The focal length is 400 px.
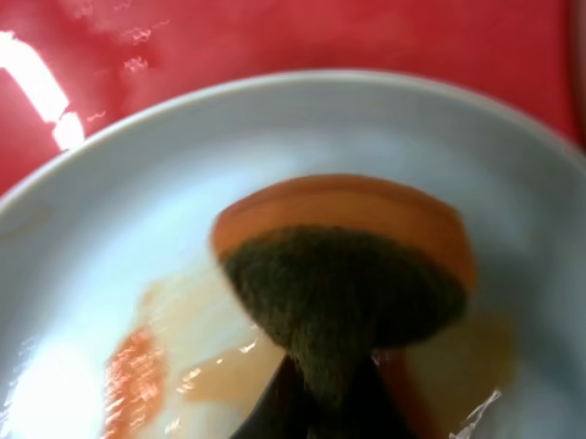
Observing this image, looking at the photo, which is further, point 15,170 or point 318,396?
point 15,170

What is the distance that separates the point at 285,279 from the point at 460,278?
0.047 m

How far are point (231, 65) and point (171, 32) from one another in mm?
14

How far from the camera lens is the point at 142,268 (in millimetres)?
96

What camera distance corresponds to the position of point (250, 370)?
0.102 meters

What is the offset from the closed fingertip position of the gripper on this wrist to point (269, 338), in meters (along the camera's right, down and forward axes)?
(-0.014, -0.004, 0.007)

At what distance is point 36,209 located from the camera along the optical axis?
0.090 meters

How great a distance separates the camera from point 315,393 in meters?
0.072

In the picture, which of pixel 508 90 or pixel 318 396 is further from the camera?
pixel 508 90

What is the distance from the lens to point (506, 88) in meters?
0.099

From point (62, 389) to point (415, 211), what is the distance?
0.095 m

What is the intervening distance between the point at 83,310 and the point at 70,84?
51 millimetres

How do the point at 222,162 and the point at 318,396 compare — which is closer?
the point at 318,396

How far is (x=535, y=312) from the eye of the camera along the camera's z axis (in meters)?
0.102

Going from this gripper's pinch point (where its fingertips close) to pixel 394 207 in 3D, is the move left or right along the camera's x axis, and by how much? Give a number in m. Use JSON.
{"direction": "right", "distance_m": 0.018}

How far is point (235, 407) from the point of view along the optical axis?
0.102 m

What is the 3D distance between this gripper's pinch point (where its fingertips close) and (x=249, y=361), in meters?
0.020

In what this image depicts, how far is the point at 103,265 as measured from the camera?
95mm

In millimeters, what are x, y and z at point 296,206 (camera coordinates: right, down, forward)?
(1, -3, 98)

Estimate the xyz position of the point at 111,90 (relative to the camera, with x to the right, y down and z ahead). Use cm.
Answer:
(-4.0, -2.8, 9.1)

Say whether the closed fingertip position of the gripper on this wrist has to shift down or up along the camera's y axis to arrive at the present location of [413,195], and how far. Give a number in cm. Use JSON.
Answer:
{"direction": "up", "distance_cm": 4.0}

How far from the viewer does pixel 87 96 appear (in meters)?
0.091

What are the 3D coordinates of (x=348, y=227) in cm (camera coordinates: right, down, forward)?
(1.4, 0.2, 9.9)

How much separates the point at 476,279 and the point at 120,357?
0.303 feet

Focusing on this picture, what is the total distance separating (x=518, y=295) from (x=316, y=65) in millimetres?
80
